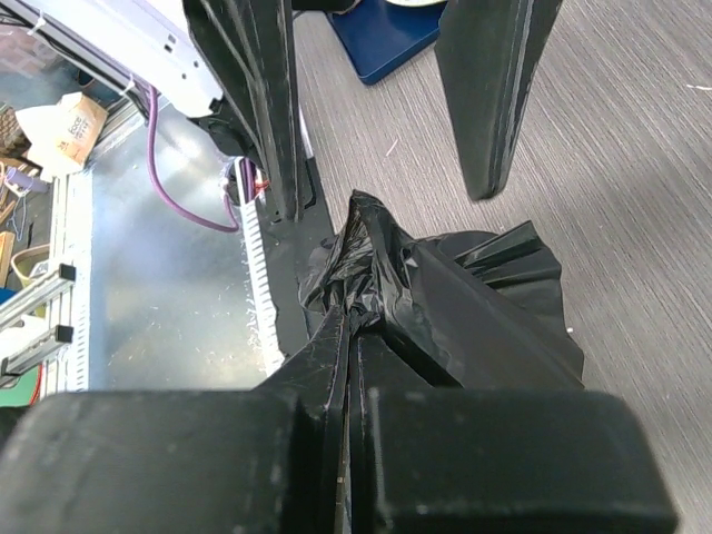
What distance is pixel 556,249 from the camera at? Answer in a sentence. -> Looking through the camera, pixel 556,249 is about 15.5 in away.
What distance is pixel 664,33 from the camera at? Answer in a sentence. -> Looking through the camera, pixel 664,33 is about 15.8 in away.
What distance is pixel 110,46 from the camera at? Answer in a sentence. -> Looking through the camera, pixel 110,46 is about 15.0 in away.
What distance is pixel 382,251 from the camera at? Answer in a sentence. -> Looking through the camera, pixel 382,251 is about 5.3 in away.
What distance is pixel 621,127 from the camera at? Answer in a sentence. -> Looking through the camera, pixel 621,127 is about 15.6 in away.
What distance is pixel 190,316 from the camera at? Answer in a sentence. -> Looking through the camera, pixel 190,316 is about 23.3 in away.
